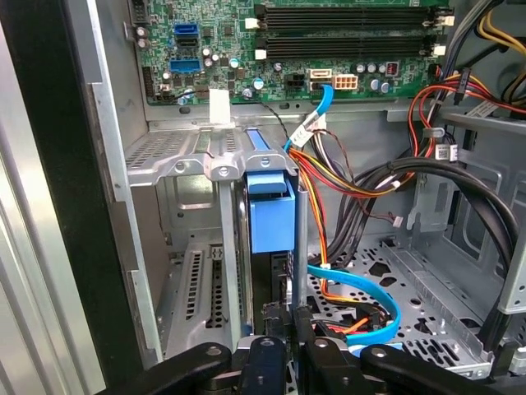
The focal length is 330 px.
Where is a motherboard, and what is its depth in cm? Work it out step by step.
Location: (261, 49)
Opposite edges: (137, 52), (443, 52)
Size in pixels = 443 - 137 = 306 px
True size ≈ 24.2 cm
Depth = focal length · true size / size in pixels = 330 · 24.2 / 306 = 26.1 cm
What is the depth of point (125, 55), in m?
0.227
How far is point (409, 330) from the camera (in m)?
0.237
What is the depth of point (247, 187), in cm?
14.4
